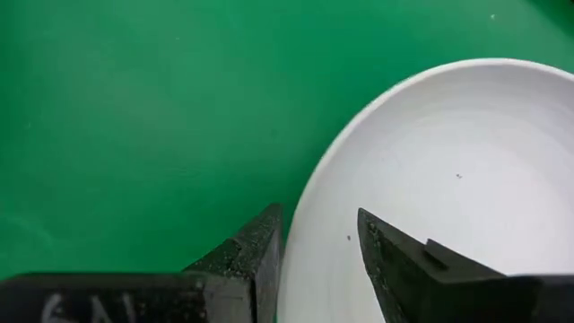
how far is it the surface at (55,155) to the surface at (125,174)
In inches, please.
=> 1.1 in
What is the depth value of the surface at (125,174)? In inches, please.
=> 4.5 in
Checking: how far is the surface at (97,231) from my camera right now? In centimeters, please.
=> 11.1 cm
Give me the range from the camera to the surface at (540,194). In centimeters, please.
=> 13.9 cm
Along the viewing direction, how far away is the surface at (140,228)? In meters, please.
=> 0.114 m
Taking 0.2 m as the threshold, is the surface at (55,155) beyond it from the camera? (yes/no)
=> No
